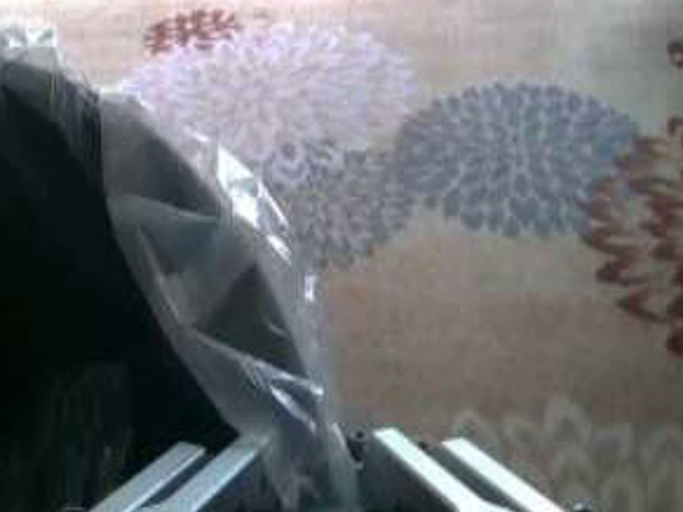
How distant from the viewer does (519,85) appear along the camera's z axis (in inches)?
51.49

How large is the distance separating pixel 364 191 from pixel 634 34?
62.5cm

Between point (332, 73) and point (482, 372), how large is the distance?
0.68 metres

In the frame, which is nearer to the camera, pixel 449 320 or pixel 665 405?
pixel 665 405

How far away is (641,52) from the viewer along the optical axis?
135.8 centimetres

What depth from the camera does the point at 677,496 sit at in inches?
28.09

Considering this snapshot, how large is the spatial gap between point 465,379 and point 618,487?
0.17 m

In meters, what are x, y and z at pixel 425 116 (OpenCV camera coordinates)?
(0.133, -0.170, 1.248)

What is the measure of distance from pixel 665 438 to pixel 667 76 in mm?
663

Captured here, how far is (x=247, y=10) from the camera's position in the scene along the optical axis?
5.459ft

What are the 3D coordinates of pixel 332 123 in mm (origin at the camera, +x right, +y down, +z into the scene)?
(-18, -163, 1253)

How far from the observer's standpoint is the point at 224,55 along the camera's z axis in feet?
4.90

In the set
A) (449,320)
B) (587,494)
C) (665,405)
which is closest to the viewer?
(587,494)

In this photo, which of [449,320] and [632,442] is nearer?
[632,442]

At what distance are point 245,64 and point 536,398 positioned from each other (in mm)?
837

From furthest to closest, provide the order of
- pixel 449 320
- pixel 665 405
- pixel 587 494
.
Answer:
pixel 449 320, pixel 665 405, pixel 587 494

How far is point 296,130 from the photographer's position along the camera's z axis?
1244 millimetres

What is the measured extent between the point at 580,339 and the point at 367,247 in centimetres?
27.5

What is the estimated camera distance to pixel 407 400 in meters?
0.81

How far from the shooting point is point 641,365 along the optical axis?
0.83m

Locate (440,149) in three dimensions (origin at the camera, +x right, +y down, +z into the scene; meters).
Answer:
(0.145, -0.122, 1.170)

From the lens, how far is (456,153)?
116.0cm
